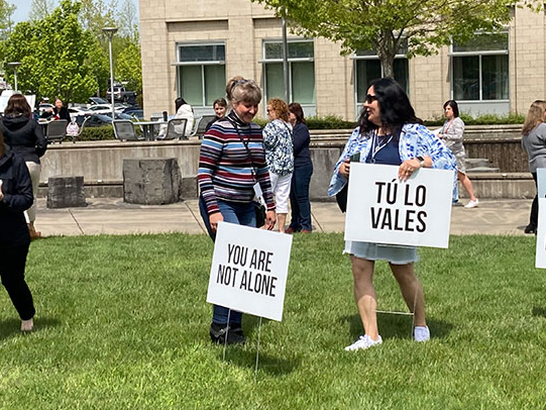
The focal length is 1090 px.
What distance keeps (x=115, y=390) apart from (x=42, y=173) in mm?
16555

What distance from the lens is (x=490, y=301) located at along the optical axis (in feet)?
31.7

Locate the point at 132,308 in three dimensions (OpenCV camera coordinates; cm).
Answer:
(-122, 90, 953)

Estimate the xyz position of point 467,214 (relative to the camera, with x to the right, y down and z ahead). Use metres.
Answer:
(3.13, 0.15, 17.64)

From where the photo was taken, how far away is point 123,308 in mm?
9537

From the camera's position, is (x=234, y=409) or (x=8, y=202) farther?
(x=8, y=202)

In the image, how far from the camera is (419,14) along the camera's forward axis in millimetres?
30698

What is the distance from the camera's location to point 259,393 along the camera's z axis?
22.2 ft

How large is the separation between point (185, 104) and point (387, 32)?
6.30 meters

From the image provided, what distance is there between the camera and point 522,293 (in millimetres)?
10070

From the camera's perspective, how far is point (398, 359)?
7.46m

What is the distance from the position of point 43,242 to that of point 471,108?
87.9 ft

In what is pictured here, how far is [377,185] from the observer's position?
296 inches

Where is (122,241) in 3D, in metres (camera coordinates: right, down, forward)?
(-1.98, 0.48, 14.34)

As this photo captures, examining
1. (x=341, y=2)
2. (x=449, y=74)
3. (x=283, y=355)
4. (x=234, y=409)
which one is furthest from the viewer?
(x=449, y=74)

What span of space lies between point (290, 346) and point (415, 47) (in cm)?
2945

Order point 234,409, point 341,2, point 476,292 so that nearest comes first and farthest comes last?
point 234,409
point 476,292
point 341,2

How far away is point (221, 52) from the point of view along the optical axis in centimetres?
4148

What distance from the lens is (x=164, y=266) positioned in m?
12.1

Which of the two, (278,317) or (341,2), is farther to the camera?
(341,2)

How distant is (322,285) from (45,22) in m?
57.2

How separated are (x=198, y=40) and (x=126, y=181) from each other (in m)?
22.4

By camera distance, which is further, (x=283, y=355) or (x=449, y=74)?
(x=449, y=74)
